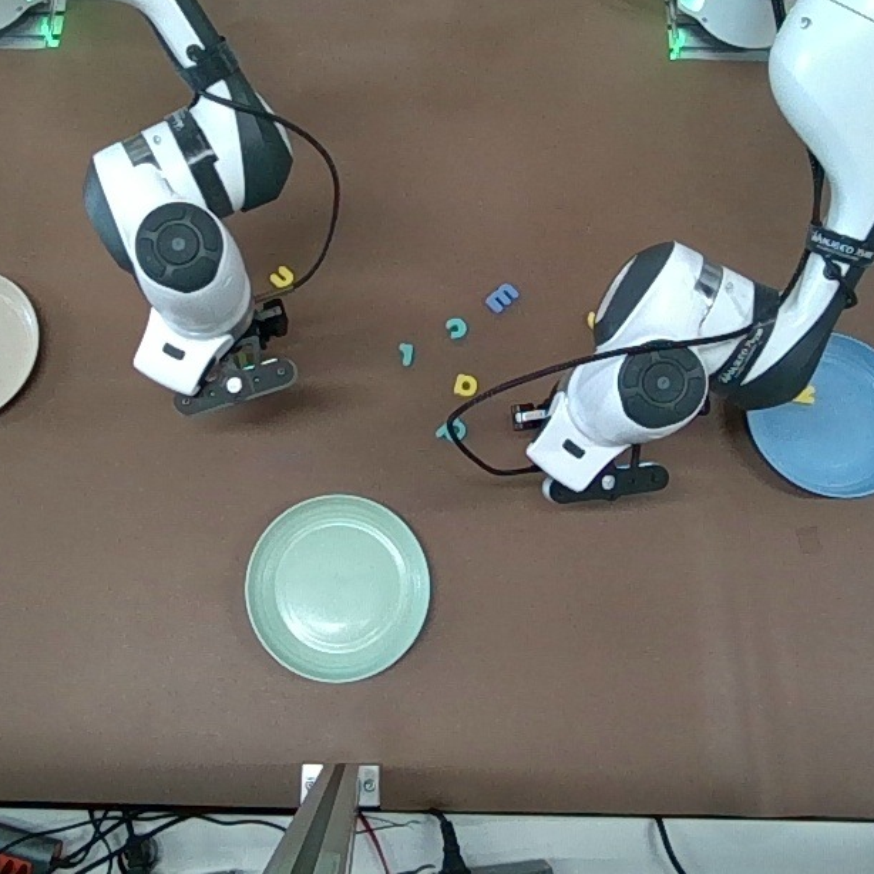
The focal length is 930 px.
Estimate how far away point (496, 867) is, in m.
0.949
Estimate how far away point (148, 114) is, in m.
1.231
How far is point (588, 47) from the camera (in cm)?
126.6
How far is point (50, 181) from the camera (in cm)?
119.8
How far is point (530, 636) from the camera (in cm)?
101.8
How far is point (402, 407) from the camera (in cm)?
110.1
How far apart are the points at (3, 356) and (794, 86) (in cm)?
88.4
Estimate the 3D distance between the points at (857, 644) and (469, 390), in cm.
50.3
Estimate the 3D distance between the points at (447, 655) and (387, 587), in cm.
9.7
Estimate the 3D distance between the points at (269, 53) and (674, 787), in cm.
101.3
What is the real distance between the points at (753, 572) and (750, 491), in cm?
9.3
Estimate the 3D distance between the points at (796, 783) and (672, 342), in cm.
55.5
